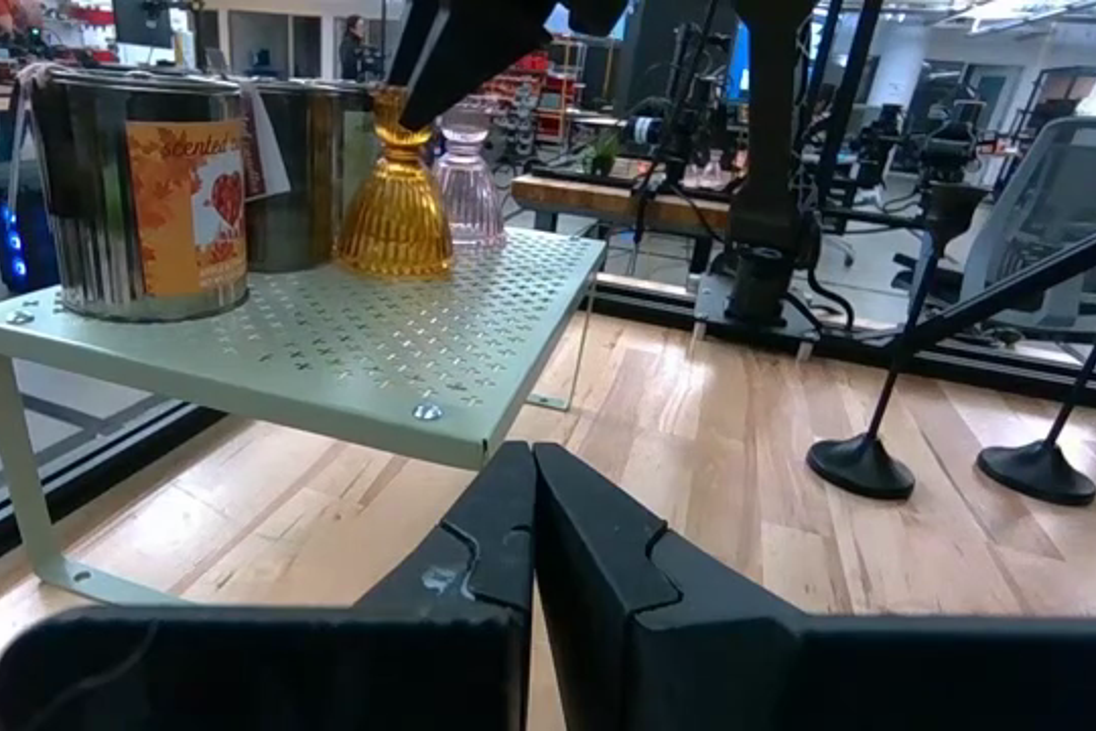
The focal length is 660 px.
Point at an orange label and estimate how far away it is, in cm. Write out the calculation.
Location: (185, 153)
Edge pixels: (183, 121), (192, 294)
Size in pixels = sqrt((192 - 183)^2 + (294 - 121)^2) = 173 px
Real size ≈ 6.6 cm
Depth = focal length * real size / size in pixels = 660 * 6.6 / 173 = 25.2 cm
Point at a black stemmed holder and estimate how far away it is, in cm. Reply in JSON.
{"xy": [853, 463], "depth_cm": 46.7}
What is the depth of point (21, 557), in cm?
32.9
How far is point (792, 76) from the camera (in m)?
0.55
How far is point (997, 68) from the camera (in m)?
3.04
